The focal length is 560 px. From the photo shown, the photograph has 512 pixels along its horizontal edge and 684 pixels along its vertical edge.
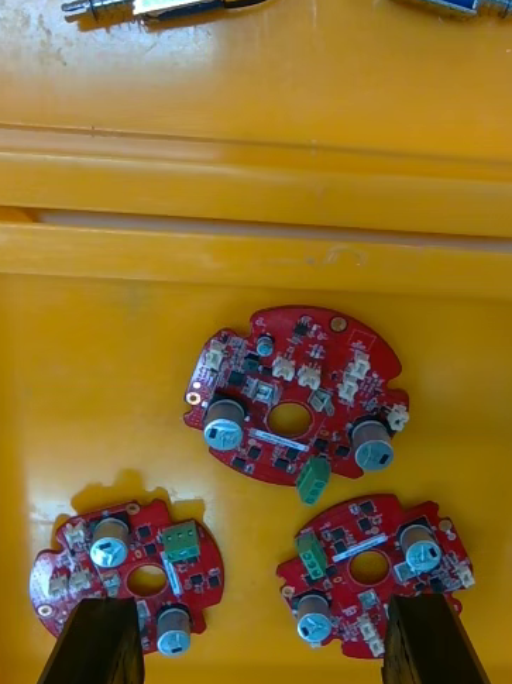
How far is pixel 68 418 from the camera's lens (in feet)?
0.81

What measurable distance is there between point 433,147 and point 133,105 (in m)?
0.11

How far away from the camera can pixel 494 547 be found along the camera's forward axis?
27.5 cm

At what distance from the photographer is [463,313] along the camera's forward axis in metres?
0.23

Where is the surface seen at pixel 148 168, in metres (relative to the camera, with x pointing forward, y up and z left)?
(0.151, 0.047, 0.029)

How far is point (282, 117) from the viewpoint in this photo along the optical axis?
206 mm

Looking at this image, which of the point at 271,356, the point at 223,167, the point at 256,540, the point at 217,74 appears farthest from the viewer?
the point at 256,540

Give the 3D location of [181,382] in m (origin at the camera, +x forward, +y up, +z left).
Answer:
(0.240, -0.018, 0.032)

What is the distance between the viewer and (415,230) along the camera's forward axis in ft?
0.51

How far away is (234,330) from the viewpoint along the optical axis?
0.754 feet

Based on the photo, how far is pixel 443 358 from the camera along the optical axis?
23.8 cm

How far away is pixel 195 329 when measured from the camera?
231 mm

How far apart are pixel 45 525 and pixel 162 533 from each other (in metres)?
0.06

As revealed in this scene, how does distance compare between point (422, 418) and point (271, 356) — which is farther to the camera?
point (422, 418)

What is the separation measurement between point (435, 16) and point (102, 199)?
13.7 cm

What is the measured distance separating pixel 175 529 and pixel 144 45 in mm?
204

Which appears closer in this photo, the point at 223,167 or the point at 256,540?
the point at 223,167

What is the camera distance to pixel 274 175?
0.15 meters

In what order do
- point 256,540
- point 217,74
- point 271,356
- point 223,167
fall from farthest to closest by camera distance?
point 256,540, point 271,356, point 217,74, point 223,167

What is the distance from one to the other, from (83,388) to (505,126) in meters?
0.20

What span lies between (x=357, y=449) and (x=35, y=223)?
148 mm

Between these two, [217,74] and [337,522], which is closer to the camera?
[217,74]

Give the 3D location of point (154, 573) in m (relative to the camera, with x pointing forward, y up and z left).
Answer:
(0.270, -0.114, 0.050)
